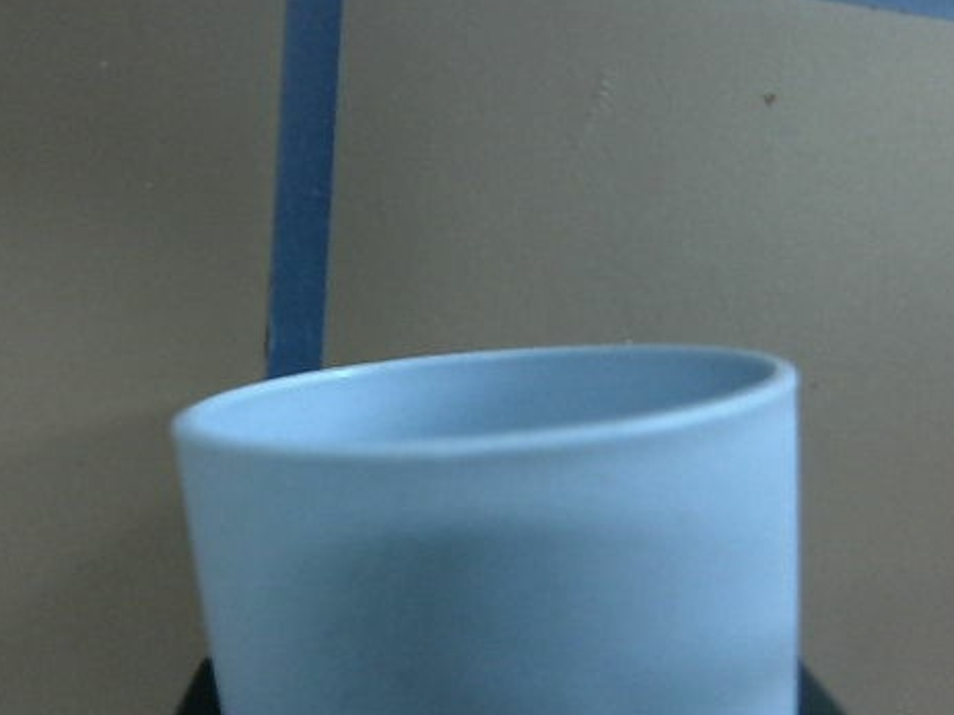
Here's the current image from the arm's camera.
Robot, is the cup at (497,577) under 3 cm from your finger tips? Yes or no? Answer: No.
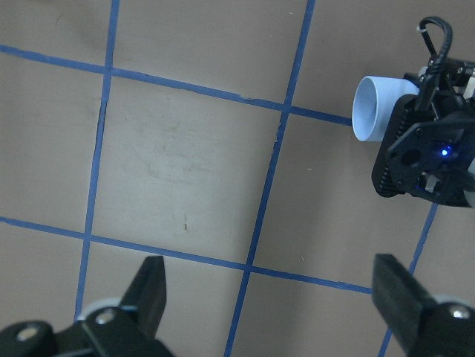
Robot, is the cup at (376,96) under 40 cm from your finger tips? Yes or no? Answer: Yes.
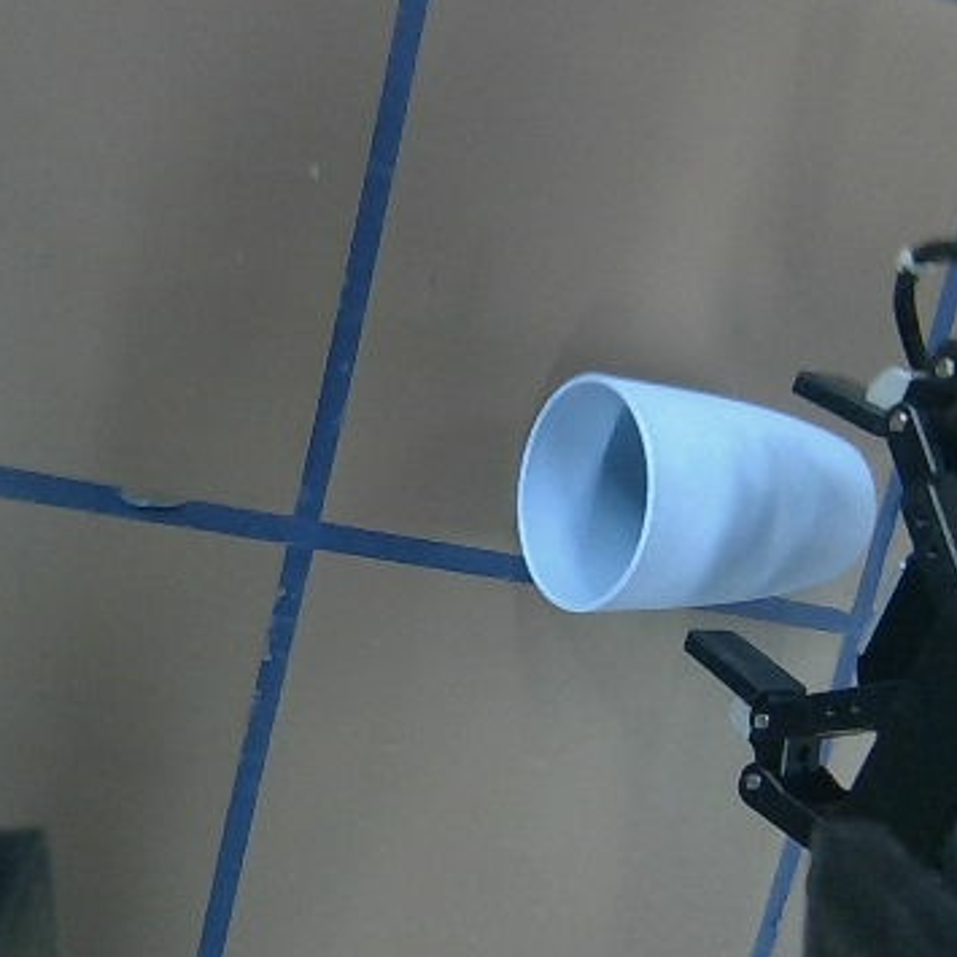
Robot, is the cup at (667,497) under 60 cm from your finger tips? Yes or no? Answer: Yes.
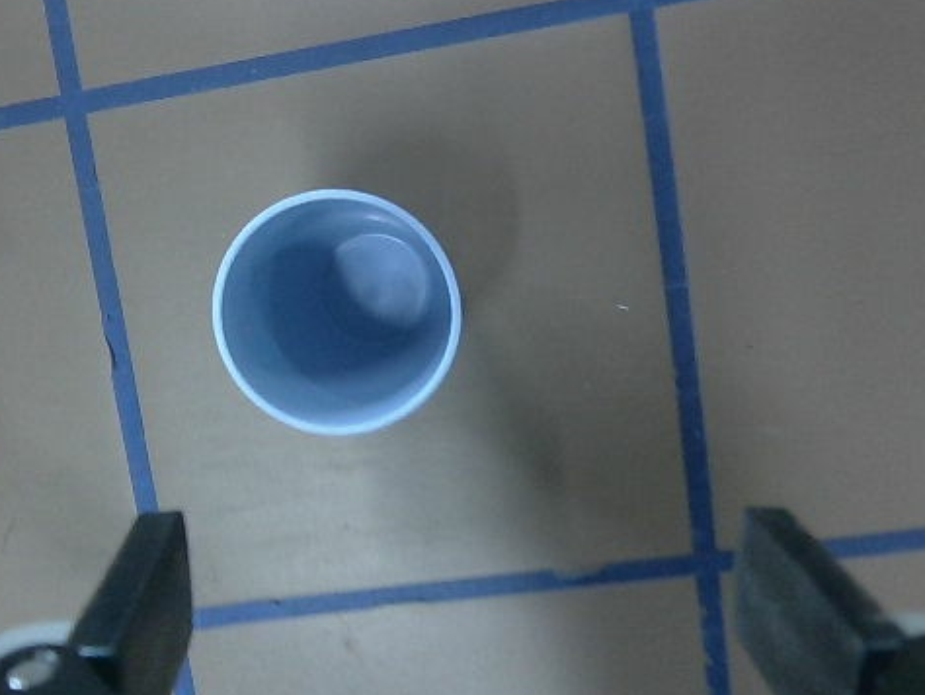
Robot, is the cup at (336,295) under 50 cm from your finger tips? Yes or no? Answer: Yes.
